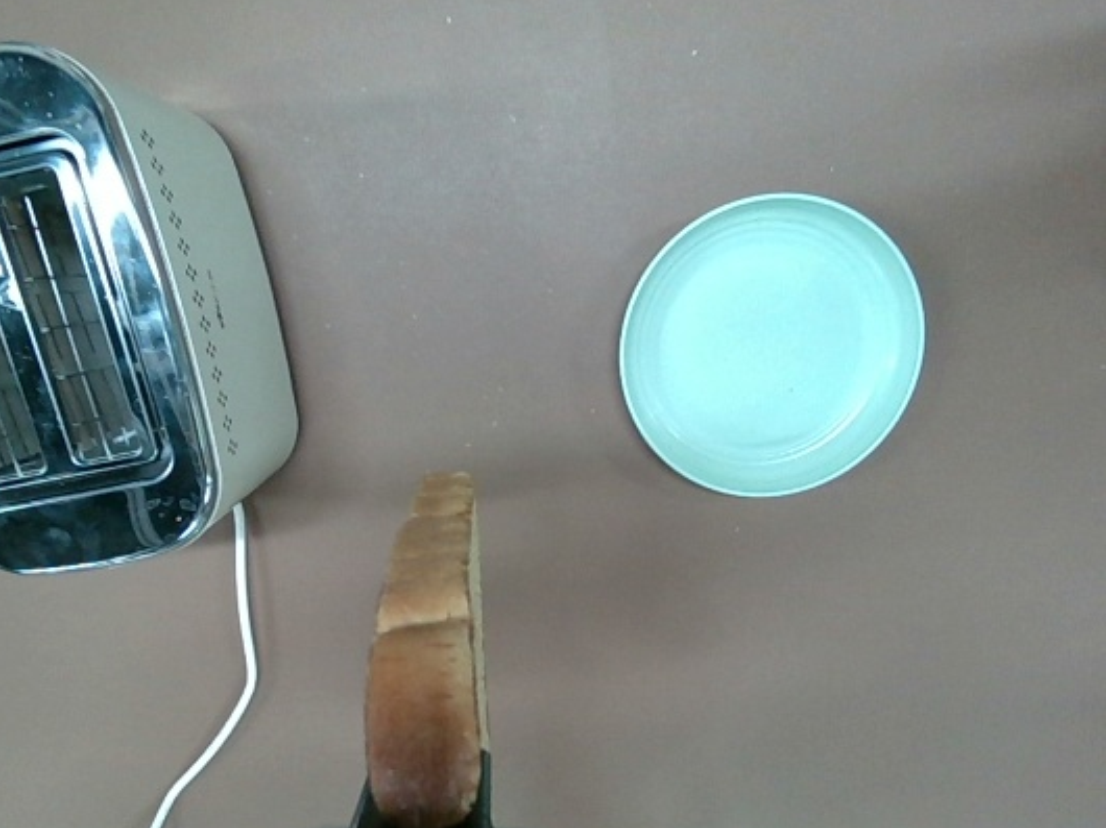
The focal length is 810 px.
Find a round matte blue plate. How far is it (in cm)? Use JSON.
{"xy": [773, 328], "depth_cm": 54.7}
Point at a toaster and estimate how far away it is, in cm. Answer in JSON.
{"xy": [44, 230], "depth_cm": 38.7}
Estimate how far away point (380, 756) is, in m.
0.128
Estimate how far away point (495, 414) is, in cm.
57.6
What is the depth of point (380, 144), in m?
0.530
